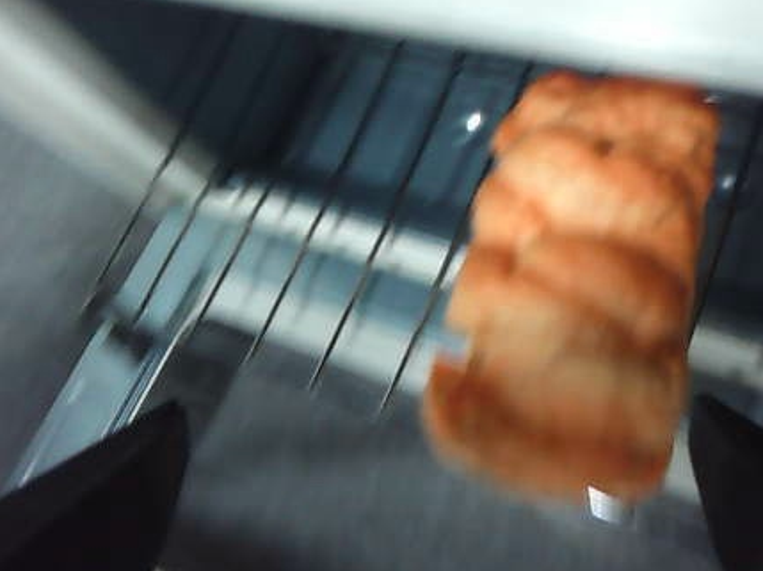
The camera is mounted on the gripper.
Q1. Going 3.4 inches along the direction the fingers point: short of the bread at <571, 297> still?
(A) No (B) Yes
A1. A

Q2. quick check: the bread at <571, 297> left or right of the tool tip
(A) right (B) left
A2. A

